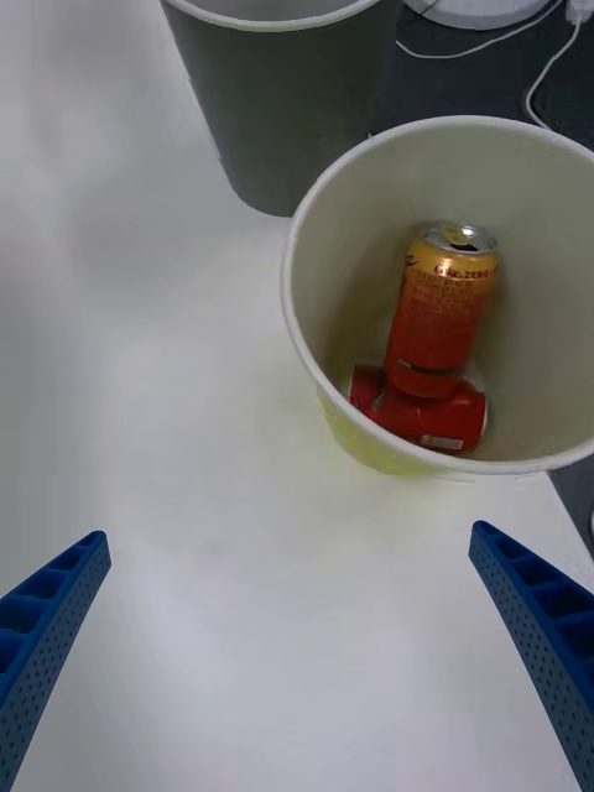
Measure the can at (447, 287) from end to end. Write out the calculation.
Physical size ≈ 13.3 cm
Endpoints: (424, 396), (461, 225)
Size in pixels = sqrt((461 - 424)^2 + (396 - 225)^2) = 175 px
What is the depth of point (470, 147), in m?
0.295
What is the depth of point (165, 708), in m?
0.414
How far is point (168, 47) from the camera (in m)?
0.659
